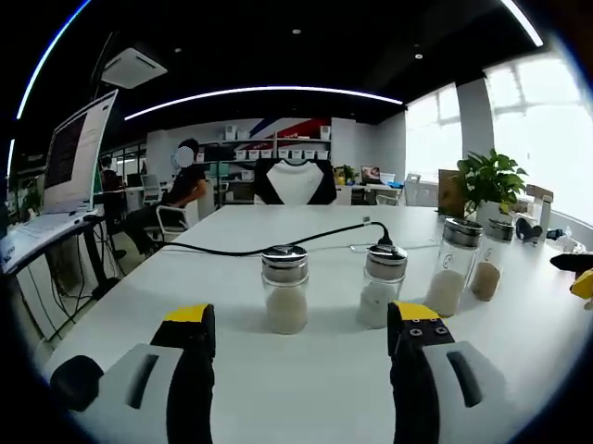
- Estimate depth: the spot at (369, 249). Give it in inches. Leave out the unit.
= 7.7
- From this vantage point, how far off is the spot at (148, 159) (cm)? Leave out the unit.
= 422.6
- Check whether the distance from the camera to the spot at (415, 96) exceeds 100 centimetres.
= Yes.
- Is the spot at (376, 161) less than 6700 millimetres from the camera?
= Yes.
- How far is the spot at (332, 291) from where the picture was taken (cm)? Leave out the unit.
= 27.1
